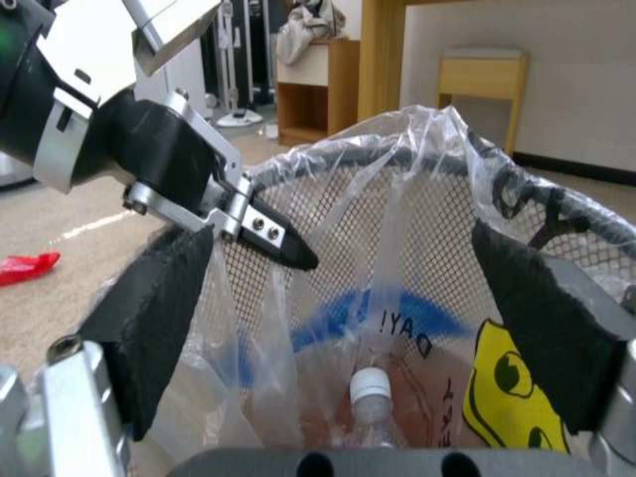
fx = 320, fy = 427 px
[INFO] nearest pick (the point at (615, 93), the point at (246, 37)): the point at (615, 93)
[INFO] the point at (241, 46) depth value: 2.88m
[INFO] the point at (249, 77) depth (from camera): 2.95m
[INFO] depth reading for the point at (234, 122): 2.58m
